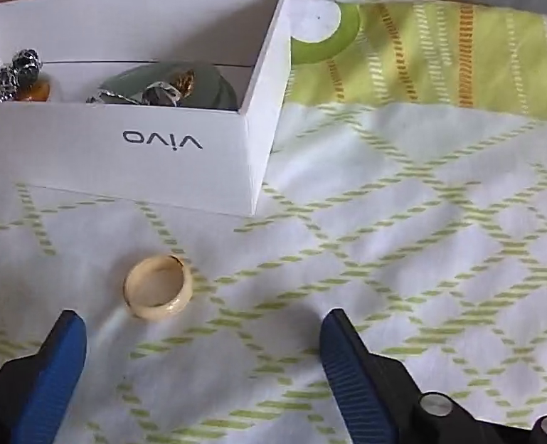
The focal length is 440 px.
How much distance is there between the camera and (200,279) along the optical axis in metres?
0.139

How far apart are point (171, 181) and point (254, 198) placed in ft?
0.097

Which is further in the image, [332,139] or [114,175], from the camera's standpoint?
[332,139]

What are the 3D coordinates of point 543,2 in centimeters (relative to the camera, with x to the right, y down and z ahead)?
(26.8, -20.2, 32.3)

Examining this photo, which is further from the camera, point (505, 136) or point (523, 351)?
point (505, 136)

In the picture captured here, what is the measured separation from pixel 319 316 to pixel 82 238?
0.088 m

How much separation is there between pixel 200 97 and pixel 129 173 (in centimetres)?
5.1

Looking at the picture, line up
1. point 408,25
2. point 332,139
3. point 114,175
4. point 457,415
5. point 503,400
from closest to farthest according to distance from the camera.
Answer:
point 457,415, point 503,400, point 114,175, point 332,139, point 408,25

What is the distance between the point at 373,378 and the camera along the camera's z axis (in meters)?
0.086

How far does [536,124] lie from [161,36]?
0.194 meters

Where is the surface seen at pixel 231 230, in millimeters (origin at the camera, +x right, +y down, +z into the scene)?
(-14, 3, 150)

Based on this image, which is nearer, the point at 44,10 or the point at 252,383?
the point at 252,383

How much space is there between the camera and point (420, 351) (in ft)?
0.403

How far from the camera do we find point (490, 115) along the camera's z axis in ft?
0.614

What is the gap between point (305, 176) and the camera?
16.7 centimetres

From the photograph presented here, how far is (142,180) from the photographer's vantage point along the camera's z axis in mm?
150

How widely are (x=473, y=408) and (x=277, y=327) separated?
65 mm

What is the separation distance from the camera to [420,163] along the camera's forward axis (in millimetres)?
171

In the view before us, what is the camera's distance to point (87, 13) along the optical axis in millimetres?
196

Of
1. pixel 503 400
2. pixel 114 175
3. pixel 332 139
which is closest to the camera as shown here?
pixel 503 400

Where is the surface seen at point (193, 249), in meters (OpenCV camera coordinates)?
(-0.027, 0.009, 0.146)

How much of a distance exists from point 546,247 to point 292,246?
0.100 meters

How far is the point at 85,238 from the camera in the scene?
0.485 feet
